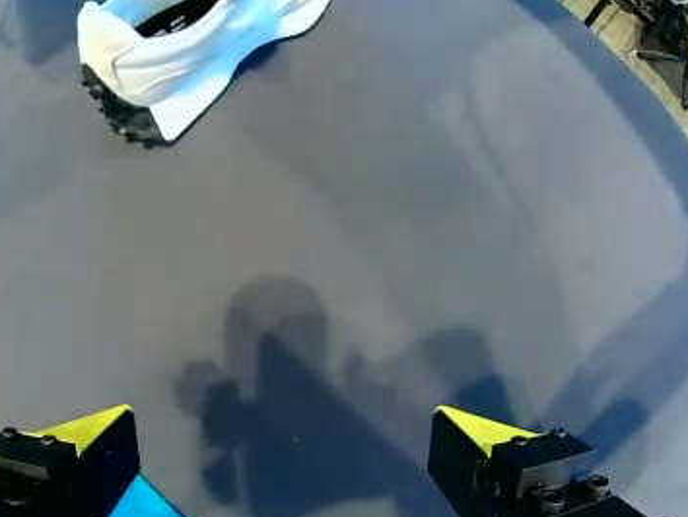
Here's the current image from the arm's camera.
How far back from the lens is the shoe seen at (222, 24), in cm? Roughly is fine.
Approx. 24 centimetres.

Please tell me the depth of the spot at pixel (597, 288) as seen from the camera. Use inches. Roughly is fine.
Approx. 12 inches.

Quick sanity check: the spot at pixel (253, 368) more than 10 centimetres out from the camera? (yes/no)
Yes.

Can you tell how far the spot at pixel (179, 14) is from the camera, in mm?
Approx. 261 millimetres.

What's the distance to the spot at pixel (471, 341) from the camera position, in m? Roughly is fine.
Approx. 0.29 metres.

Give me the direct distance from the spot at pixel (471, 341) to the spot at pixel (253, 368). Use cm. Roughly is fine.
Approx. 16 centimetres.

